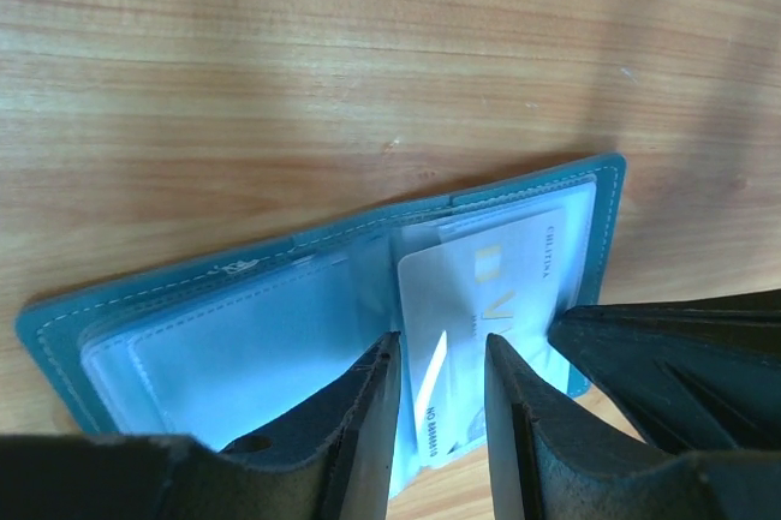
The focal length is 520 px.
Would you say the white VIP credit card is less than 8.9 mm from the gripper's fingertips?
no
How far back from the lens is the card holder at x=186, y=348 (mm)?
121
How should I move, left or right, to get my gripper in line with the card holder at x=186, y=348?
left
